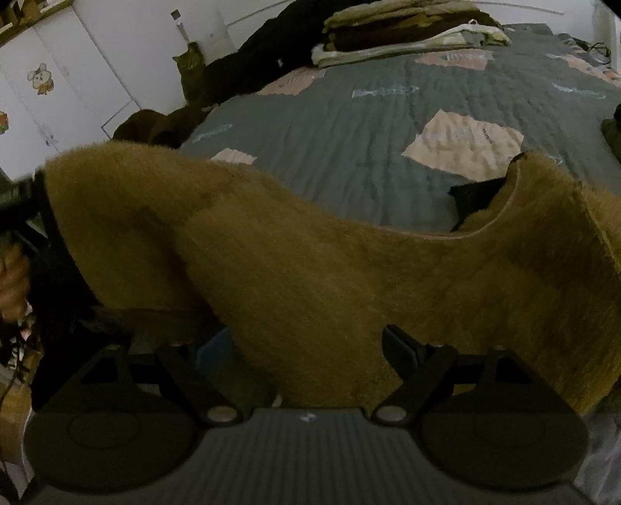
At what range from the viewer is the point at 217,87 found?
101.3cm

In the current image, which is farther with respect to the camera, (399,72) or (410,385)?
(399,72)

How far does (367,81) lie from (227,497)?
2.765 feet

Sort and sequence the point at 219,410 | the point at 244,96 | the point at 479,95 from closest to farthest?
the point at 219,410
the point at 479,95
the point at 244,96

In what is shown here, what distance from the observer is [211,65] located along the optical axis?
39.55 inches

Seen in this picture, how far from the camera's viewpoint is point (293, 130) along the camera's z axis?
0.614 metres

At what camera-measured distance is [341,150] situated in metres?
0.493

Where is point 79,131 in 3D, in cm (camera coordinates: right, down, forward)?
(-156.2, -88.9, 137.0)

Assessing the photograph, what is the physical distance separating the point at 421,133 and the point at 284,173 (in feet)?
0.858

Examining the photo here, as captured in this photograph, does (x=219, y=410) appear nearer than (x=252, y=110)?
Yes

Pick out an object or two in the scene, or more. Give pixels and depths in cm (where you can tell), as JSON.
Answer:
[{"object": "white wardrobe doors", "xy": [58, 77]}, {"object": "cat", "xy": [192, 66], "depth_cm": 106.8}, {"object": "brown fleece garment", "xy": [330, 272]}, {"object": "grey patchwork quilt", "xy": [349, 135], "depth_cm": 51.6}]

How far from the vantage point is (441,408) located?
0.054 meters

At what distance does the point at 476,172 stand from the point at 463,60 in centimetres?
55.0

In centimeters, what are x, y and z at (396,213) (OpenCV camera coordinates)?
(11.8, -6.2, 36.2)

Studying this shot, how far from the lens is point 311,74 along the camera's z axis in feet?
2.742

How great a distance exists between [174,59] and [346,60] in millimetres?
856

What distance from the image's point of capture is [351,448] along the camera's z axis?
0.046m

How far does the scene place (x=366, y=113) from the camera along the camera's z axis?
553 mm
